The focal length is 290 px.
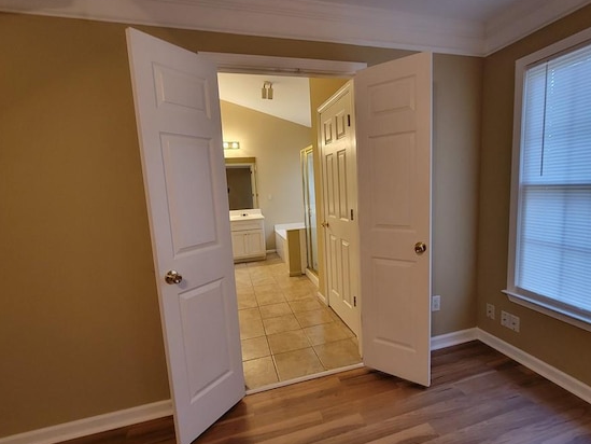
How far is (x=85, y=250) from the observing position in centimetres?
166

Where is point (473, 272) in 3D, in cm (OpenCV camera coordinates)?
(146, 41, 234)

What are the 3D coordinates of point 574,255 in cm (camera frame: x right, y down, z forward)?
(167, 20, 168)

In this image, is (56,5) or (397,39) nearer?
(56,5)

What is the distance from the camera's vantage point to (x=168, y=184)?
145 cm

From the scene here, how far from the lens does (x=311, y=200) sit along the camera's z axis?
4071 millimetres

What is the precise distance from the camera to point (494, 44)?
6.66 feet

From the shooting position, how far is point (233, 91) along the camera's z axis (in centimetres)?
463

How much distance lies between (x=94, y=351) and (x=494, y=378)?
2513 millimetres

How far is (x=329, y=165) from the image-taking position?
276 cm

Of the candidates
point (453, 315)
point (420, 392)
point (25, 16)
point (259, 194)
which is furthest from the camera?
point (259, 194)

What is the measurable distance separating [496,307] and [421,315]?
86cm

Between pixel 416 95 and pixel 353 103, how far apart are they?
445mm

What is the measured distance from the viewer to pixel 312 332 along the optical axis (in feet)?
8.99

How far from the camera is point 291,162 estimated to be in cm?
590

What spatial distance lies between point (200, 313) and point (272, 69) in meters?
1.53

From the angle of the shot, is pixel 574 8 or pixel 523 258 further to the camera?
pixel 523 258

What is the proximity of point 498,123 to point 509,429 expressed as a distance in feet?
6.34

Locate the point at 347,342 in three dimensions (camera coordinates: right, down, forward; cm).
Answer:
(45, 103, 252)

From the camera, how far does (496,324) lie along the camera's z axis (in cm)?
222

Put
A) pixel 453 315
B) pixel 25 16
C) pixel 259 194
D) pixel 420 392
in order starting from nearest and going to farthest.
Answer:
pixel 25 16, pixel 420 392, pixel 453 315, pixel 259 194

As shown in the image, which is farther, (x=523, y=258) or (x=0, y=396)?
(x=523, y=258)

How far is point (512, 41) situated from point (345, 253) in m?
1.98
